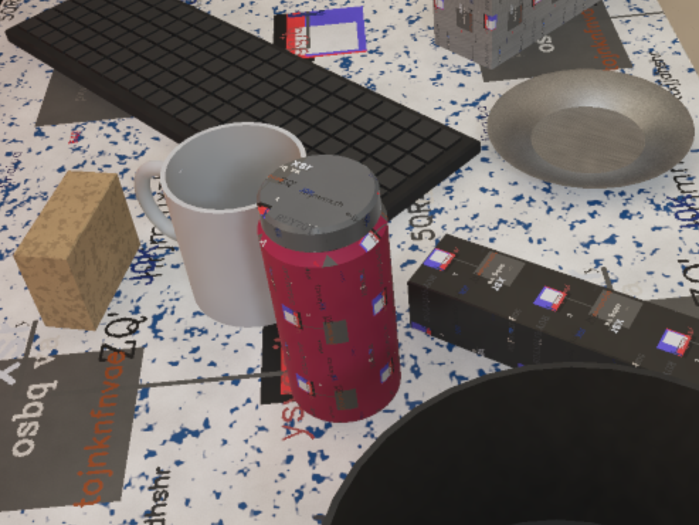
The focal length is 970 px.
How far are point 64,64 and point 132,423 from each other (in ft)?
1.269

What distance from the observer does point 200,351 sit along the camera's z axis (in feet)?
1.894

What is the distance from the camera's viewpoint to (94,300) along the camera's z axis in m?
0.592

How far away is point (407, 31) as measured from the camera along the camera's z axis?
0.822 m

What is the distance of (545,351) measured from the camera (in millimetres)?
519

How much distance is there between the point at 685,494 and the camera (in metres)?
0.421

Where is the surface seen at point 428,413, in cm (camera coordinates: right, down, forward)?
(3.2, 6.1, 39.0)

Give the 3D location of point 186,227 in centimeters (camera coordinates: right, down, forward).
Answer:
(-9.2, -1.9, 54.5)

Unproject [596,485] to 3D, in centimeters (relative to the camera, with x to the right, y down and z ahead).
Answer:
(11.5, 10.4, 44.5)

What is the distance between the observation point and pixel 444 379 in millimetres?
544

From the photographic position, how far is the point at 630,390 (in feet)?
1.302

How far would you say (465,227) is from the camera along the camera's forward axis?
2.084 feet

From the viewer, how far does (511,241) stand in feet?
2.038

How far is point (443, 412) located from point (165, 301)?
0.269 meters
